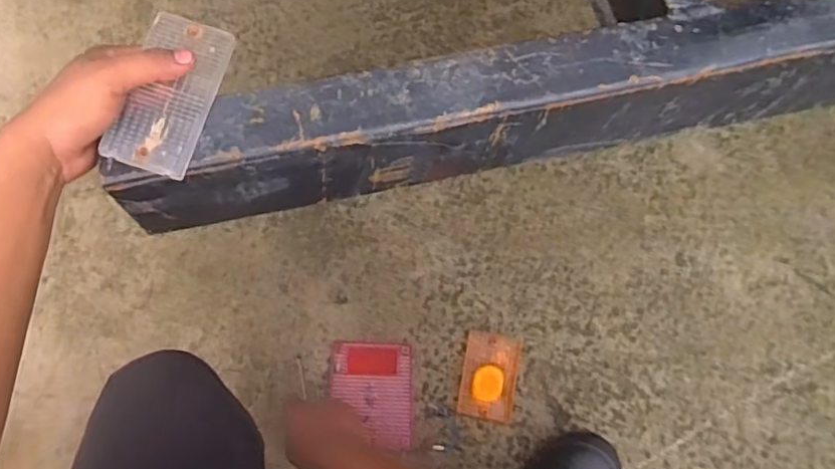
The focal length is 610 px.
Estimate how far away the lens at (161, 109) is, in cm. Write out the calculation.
Edge pixels: (197, 21), (138, 168)
Real size ~ 11.8 cm
Apparent size = sqrt((197 - 138)**2 + (168 - 21)**2) = 158 px
Depth = focal length * real size / apparent size = 610 * 11.8 / 158 = 45.6 cm
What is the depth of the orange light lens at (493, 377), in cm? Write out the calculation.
Edge pixels: (497, 334), (483, 420)
Real size ~ 12.7 cm
Apparent size = sqrt((497 - 483)**2 + (420 - 334)**2) = 87 px
Depth = focal length * real size / apparent size = 610 * 12.7 / 87 = 89.0 cm
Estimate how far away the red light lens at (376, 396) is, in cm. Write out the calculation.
Edge pixels: (389, 343), (390, 449)
Real size ~ 15.4 cm
Apparent size = sqrt((390 - 389)**2 + (449 - 343)**2) = 106 px
Depth = focal length * real size / apparent size = 610 * 15.4 / 106 = 88.6 cm
